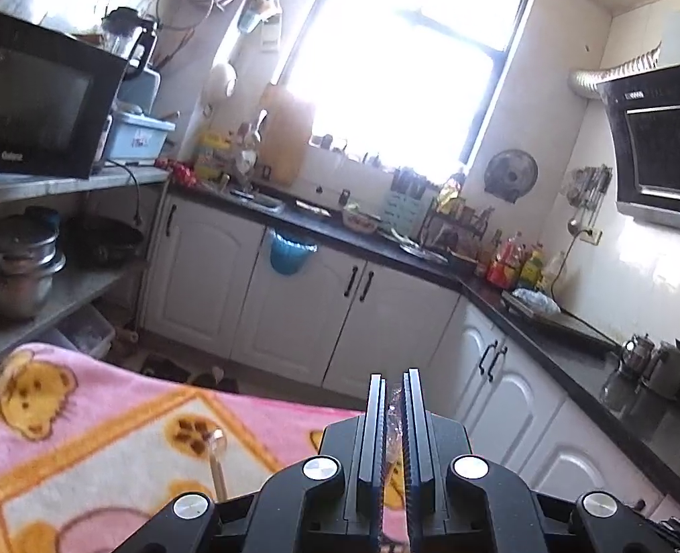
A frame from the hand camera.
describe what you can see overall a black two-jawed gripper reaches over a pink and orange fabric with cartoon bears, where a spoon-like thing is lying. behind it are white cabinets with a dark countertop full of bottles and kitchenware, under a bright window. a microwave and pots sit on shelves to the left, and a black range hood hangs on the right.
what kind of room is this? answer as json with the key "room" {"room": "kitchen"}
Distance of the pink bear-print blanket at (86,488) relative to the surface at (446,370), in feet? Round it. 5 feet
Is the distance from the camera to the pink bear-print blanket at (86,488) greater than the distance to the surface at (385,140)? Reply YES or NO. NO
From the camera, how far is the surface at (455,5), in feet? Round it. 6 feet
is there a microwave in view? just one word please yes
